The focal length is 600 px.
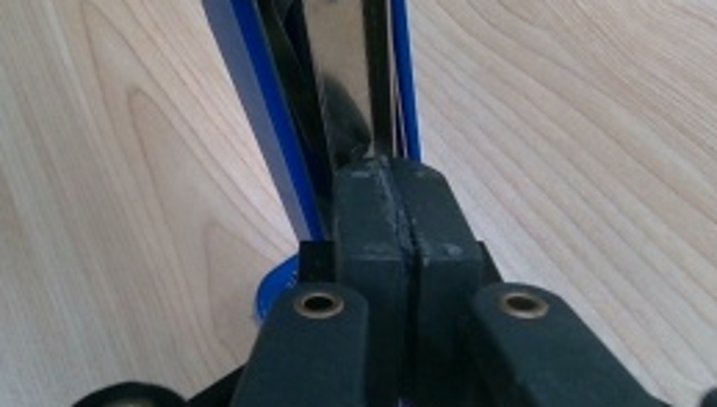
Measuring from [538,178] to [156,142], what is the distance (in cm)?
11.7

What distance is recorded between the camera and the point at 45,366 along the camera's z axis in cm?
15.2

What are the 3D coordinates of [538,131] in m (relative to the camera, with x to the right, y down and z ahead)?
(0.055, -0.022, 0.187)

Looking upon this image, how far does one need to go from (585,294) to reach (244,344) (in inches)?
3.54

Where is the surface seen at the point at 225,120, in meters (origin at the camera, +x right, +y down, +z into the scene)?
(-0.042, -0.026, 0.189)

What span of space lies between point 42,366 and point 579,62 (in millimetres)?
185

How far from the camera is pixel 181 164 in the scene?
18.1cm

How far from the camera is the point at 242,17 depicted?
3.06 inches

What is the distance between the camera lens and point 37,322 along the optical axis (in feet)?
0.518

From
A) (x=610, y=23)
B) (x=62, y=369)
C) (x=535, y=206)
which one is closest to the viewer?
(x=62, y=369)

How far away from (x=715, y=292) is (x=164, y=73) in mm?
177

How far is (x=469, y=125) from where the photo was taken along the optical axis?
0.188 metres

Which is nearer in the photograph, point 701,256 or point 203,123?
point 701,256

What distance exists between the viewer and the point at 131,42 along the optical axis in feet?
0.675

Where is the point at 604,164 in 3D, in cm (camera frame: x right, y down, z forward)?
(7.3, -1.2, 18.1)

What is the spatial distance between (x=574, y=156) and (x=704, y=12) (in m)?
0.082

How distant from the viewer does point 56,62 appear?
202 mm

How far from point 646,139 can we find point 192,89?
144mm

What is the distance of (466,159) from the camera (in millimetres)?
182

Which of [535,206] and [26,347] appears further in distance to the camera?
[535,206]

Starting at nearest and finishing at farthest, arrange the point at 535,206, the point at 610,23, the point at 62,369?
1. the point at 62,369
2. the point at 535,206
3. the point at 610,23

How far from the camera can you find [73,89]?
0.196m
